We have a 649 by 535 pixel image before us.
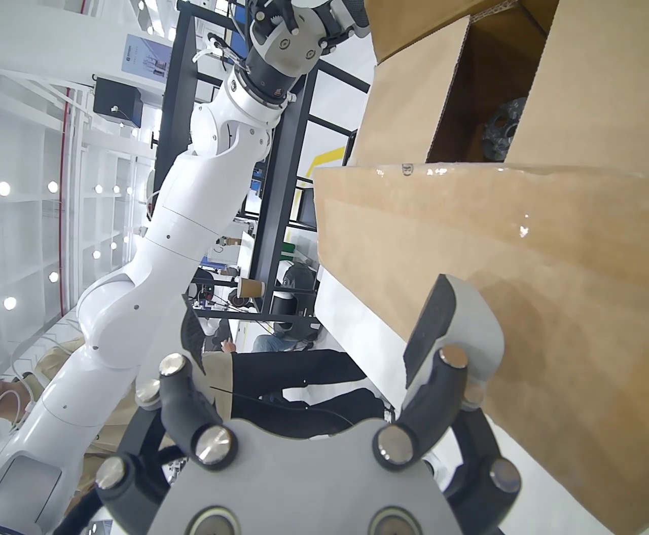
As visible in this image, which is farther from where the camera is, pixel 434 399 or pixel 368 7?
pixel 368 7

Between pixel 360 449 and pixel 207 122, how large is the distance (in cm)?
37.5

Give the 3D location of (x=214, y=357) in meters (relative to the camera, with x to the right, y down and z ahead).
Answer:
(-0.363, 0.309, 0.826)

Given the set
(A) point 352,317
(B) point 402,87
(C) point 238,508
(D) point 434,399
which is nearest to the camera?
(C) point 238,508

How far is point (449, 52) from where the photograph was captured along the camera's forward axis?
162 millimetres

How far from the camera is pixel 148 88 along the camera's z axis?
2.57 m

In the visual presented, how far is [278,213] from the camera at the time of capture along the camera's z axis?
2.379 feet

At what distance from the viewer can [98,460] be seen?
0.56m

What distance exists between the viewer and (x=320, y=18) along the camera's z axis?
0.783 ft

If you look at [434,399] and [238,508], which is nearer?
[238,508]

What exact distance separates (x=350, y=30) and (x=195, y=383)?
0.35 meters

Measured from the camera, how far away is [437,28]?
0.577ft

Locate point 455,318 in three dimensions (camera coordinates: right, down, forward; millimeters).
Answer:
(45, 17, 80)

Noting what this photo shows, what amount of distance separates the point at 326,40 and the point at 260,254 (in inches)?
29.34

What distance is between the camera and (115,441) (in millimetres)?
611

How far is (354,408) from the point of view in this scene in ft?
3.25

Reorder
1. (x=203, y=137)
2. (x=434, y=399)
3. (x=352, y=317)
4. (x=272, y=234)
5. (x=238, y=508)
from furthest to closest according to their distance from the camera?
1. (x=272, y=234)
2. (x=352, y=317)
3. (x=203, y=137)
4. (x=434, y=399)
5. (x=238, y=508)

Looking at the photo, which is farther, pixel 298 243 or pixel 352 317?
pixel 298 243

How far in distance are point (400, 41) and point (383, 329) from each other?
39.5 centimetres

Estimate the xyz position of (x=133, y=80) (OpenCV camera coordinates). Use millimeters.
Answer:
(-2063, -2064, 2455)

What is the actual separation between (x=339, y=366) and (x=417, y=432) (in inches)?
42.10

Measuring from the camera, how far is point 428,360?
0.08 meters

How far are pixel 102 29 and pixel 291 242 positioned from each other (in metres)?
3.10
